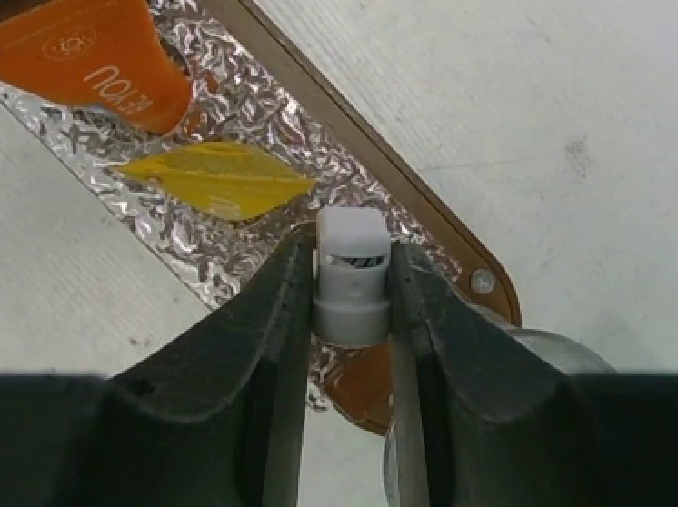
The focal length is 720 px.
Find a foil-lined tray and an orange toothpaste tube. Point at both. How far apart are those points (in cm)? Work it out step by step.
Foil-lined tray: pixel (244, 106), depth ≈ 25.7 cm
Orange toothpaste tube: pixel (86, 48), depth ≈ 18.6 cm
Gap across the image ≈ 3.1 cm
Depth gap = 25.7 − 18.6 = 7.1 cm
Total distance = √(gap across the image² + depth gap²) = √(3.1² + 7.1²) = 7.7 cm
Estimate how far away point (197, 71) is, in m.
0.256
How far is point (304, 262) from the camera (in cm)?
13.5
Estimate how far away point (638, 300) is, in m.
0.363
